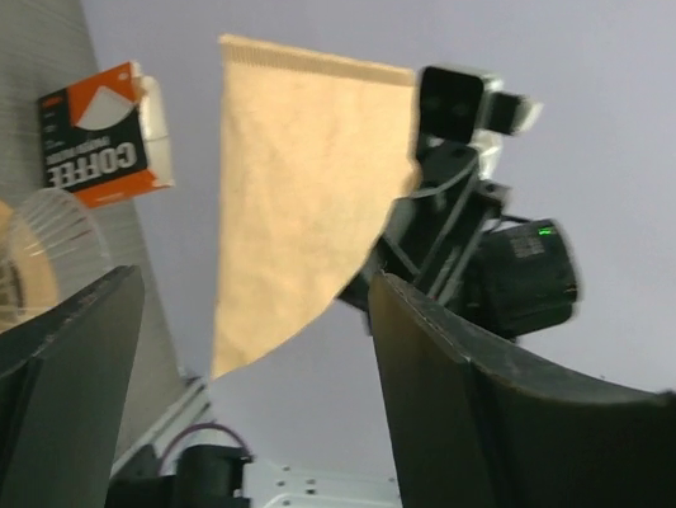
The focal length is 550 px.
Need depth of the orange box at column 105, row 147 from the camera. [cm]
59.9 centimetres
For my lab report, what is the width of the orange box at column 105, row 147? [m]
0.142 metres
